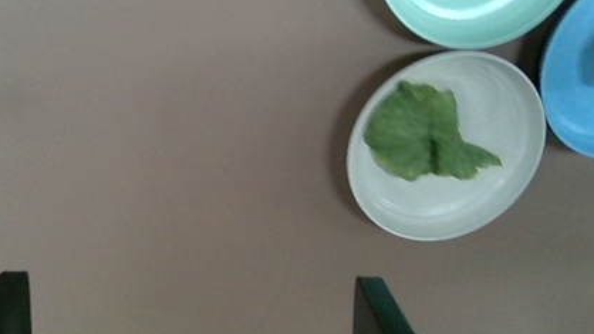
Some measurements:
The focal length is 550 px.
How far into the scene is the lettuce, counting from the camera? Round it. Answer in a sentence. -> It's roughly 52cm from the lens.
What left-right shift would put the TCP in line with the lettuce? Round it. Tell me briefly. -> Around 19cm to the right.
